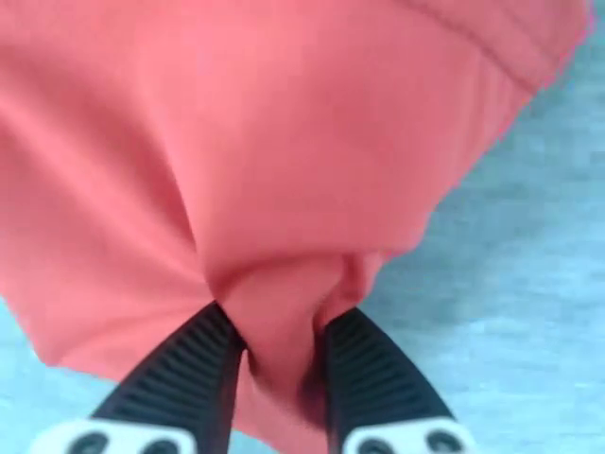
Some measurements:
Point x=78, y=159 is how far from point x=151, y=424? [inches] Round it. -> Around 4 inches
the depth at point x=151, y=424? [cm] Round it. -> Around 8 centimetres
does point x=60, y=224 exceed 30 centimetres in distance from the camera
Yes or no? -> No
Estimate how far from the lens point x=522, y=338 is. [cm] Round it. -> Around 16 centimetres
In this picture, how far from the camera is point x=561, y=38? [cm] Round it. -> Around 11 centimetres
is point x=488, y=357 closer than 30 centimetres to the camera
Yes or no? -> Yes
